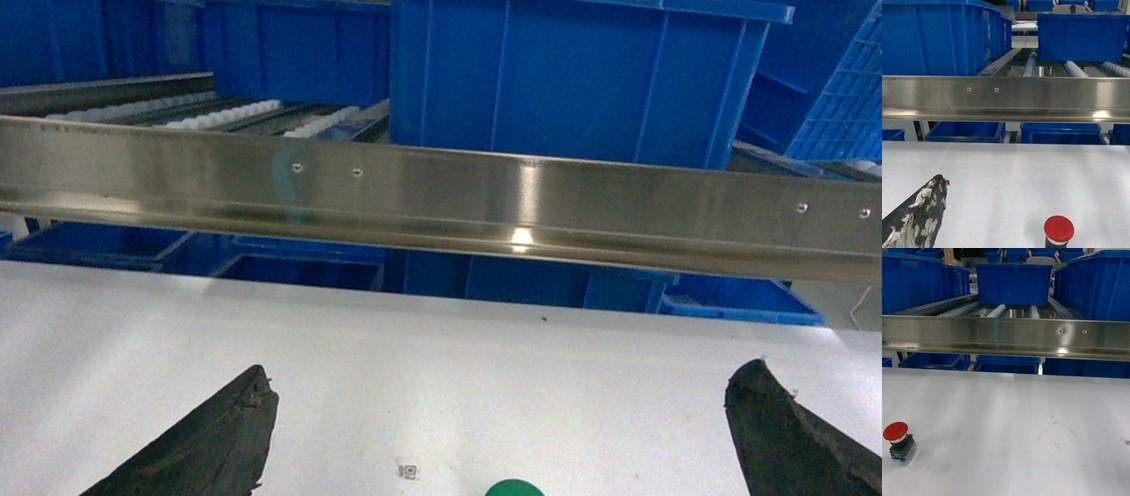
[request] Is the red button near (1058,238) more than 7 inches from where the picture was taken?
[reply] Yes.
[request] Let me know whether the spot at (912,84) is farther from the camera than 11 inches.
[reply] Yes.
[request] For this photo, is the spot at (1118,184) or the spot at (935,216) closer to the camera?
[reply] spot at (935,216)
[request] Estimate the camera's range to the white table near (1014,183). Use inches. Number only.
[reply] 20.2
[request] Let me check the distance from the white table near (1014,183) to the red button near (1058,238). Use inches. Number only.
[reply] 8.2
